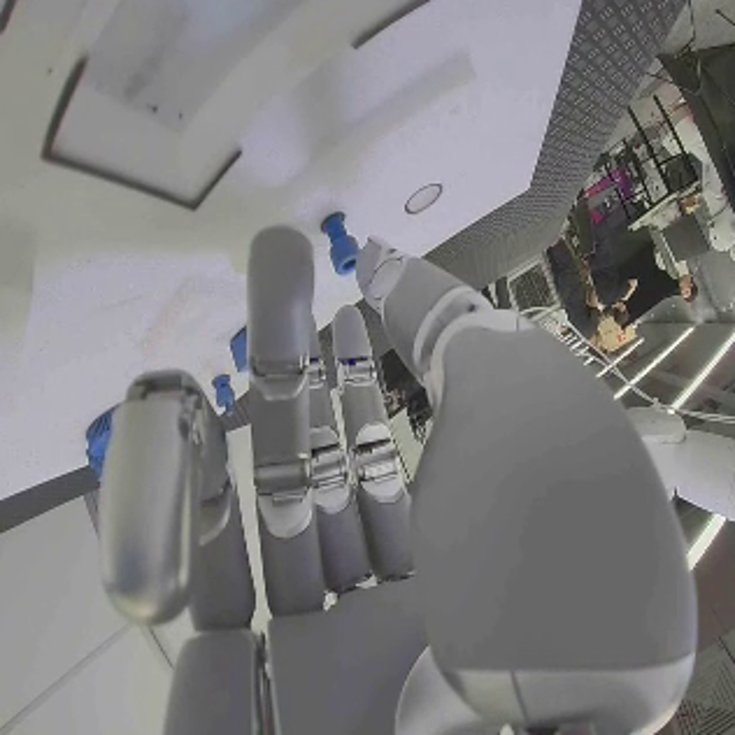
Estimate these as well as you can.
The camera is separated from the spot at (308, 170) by 10.2 cm.
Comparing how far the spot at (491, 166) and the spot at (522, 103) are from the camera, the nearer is the spot at (522, 103).
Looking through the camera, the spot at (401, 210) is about 16.4 cm away.
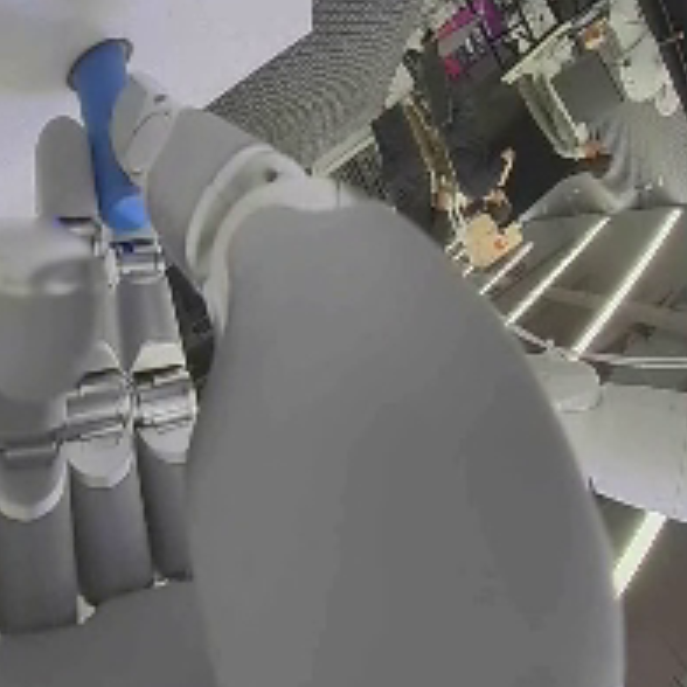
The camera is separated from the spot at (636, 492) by 41.4 cm.
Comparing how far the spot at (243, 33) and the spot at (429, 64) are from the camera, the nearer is the spot at (243, 33).
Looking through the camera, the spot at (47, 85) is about 11.1 cm away.
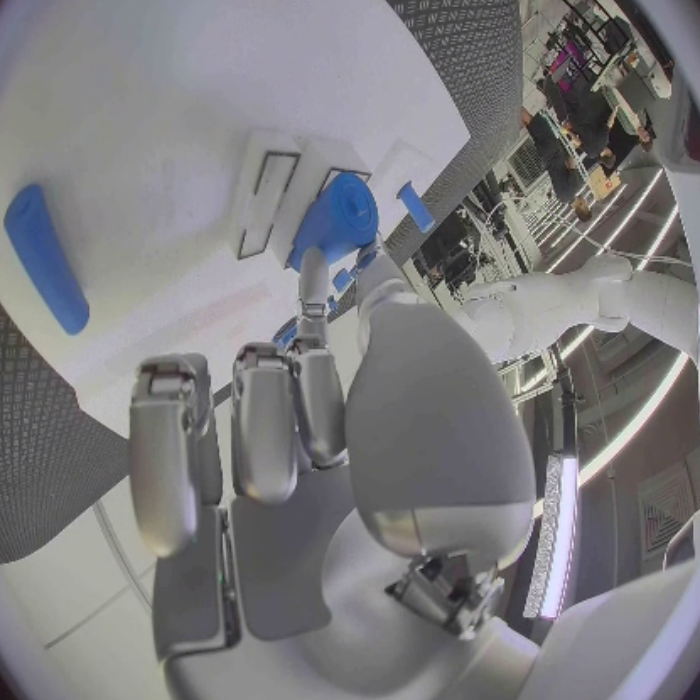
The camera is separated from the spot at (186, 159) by 5.9 cm.
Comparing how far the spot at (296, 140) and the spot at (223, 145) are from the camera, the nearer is the spot at (223, 145).
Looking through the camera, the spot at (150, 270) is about 8.3 cm away.
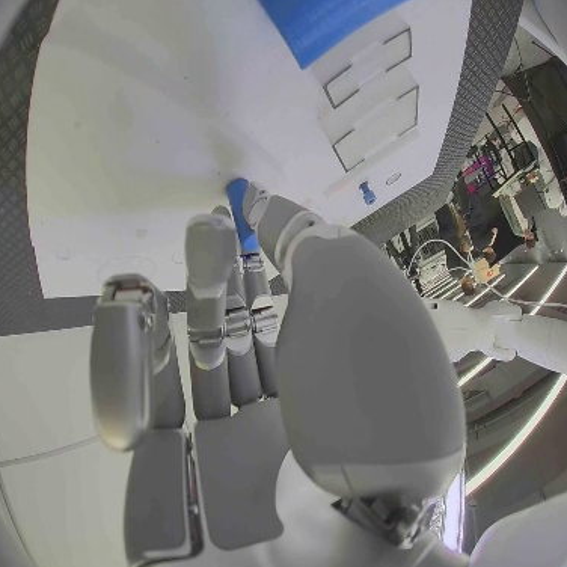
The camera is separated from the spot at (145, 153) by 9.1 cm.
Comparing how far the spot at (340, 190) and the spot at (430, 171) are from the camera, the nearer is the spot at (340, 190).
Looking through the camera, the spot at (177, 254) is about 19.9 cm away.
